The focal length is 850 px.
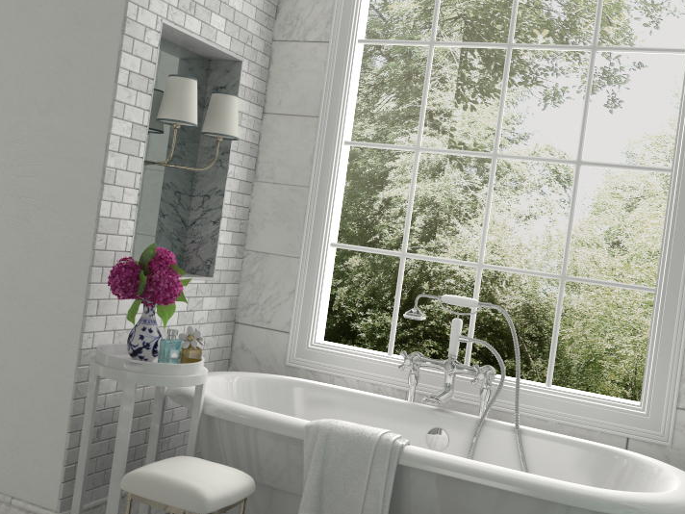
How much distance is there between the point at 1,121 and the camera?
3.58 meters

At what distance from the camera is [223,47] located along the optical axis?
4.04 meters

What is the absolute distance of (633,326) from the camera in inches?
338

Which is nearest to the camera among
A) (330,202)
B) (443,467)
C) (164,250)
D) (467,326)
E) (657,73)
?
(443,467)

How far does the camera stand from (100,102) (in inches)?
133

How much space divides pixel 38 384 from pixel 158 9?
1630mm

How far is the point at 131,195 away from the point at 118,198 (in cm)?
8

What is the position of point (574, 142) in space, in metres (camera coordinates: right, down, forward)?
(2.39, -1.18, 8.83)

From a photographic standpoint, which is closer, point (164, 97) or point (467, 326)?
point (164, 97)

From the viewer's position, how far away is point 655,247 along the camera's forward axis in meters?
8.51

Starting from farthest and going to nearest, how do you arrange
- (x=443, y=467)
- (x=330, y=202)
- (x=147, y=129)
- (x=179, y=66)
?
(x=330, y=202) → (x=179, y=66) → (x=147, y=129) → (x=443, y=467)

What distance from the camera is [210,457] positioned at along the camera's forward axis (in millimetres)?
3422

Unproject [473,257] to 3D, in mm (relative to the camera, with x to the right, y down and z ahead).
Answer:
(1405, 3, 9205)

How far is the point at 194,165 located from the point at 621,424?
7.67 feet

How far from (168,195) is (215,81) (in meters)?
0.64

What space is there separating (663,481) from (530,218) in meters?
5.96

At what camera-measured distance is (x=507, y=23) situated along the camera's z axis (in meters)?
9.13

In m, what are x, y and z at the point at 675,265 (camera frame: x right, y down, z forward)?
(1.41, 0.03, 3.68)

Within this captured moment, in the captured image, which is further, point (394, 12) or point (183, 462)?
point (394, 12)

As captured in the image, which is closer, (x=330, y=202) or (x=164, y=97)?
(x=164, y=97)

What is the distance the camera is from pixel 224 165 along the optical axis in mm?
4220

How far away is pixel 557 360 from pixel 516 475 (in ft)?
20.4

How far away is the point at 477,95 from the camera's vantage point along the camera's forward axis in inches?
364
